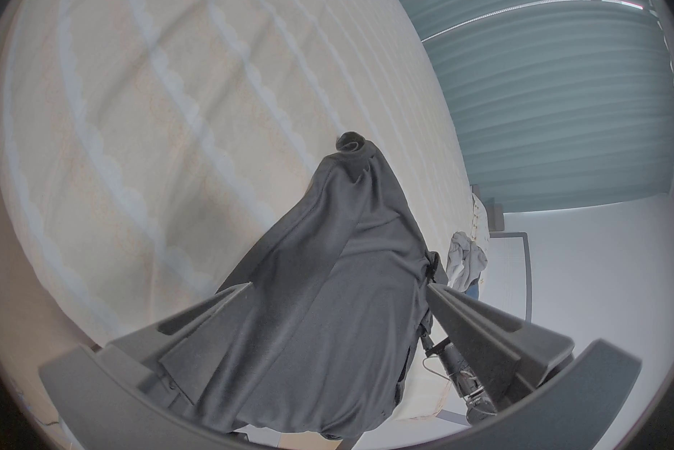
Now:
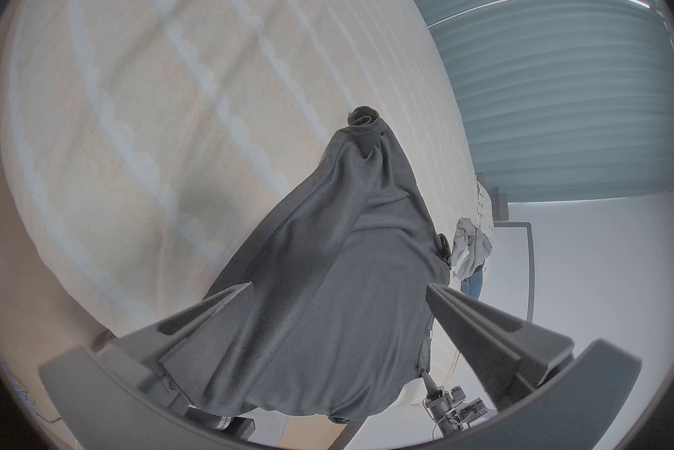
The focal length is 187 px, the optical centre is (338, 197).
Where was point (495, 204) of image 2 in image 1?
[490, 215]
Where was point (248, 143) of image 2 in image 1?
[233, 175]
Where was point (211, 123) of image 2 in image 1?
[196, 157]
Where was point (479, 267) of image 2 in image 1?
[475, 281]
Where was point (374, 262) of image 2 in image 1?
[363, 285]
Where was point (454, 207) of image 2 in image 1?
[448, 222]
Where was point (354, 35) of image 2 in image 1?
[344, 56]
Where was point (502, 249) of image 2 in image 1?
[498, 259]
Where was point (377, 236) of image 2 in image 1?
[366, 259]
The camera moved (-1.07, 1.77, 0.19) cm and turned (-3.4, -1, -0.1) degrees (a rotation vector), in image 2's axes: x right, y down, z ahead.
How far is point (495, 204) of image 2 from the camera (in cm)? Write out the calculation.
Same point in image 1: (490, 215)
Lens distortion: too large to triangulate
Estimated depth ≈ 144.3 cm
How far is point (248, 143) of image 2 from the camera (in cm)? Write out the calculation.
Same point in image 1: (233, 175)
Lens distortion: too large to triangulate
Estimated depth ≈ 14.0 cm
